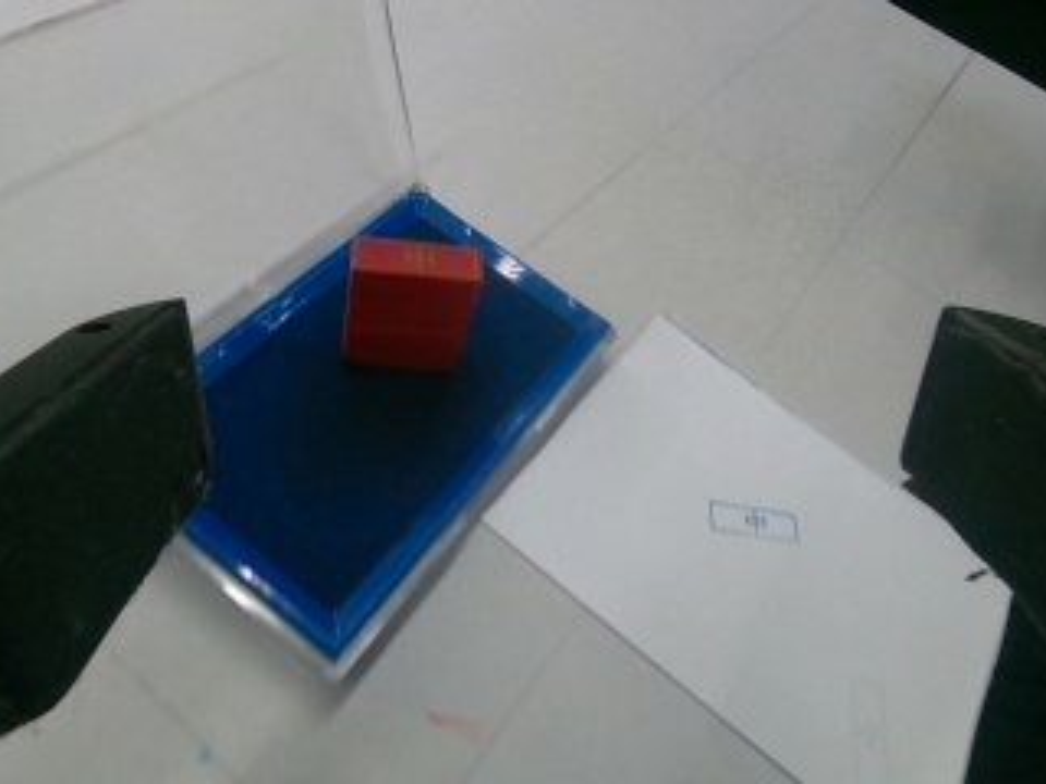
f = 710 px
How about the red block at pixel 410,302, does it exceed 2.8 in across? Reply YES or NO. NO
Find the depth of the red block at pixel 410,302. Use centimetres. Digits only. 18
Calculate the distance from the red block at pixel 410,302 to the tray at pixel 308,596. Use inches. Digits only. 3
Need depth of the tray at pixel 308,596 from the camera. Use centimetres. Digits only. 17
